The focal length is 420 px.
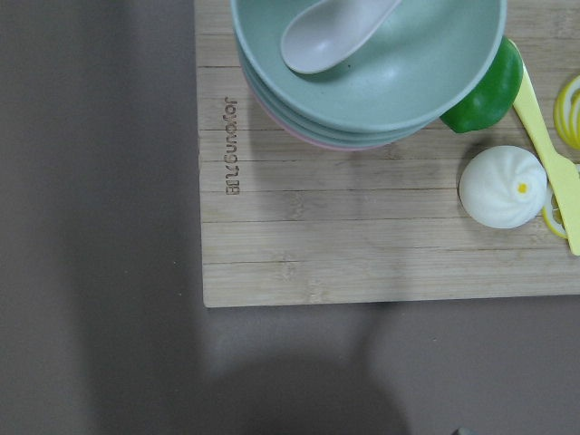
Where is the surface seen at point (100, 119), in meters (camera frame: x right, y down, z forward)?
(-0.143, -0.073, 0.315)

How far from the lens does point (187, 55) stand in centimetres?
31.4

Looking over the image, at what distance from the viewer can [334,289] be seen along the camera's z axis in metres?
0.32

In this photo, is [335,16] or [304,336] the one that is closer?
[335,16]

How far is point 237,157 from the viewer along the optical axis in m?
0.31

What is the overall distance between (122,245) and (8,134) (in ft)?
0.39

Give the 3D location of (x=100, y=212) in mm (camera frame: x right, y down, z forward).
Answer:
(-146, -3, 319)

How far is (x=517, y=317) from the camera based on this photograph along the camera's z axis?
339 mm

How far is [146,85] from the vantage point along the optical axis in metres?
0.31

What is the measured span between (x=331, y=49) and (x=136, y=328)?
0.25 metres

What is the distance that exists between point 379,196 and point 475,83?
0.12 m

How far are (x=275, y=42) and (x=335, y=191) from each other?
0.12 m

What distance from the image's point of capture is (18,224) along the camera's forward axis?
0.32 m

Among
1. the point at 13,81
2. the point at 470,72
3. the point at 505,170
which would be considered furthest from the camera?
the point at 13,81

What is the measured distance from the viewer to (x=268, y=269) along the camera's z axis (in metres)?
0.31

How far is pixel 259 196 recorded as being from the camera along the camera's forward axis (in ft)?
1.01

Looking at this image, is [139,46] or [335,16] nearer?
[335,16]

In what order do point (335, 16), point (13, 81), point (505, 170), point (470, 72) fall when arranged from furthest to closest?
point (13, 81) → point (505, 170) → point (335, 16) → point (470, 72)

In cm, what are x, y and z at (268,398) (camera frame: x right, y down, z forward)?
(-1.8, 14.6, 33.5)

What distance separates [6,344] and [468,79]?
0.37 m

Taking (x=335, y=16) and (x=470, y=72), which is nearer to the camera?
(x=470, y=72)

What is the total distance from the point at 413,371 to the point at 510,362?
8.1cm

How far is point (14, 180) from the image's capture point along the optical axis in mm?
315
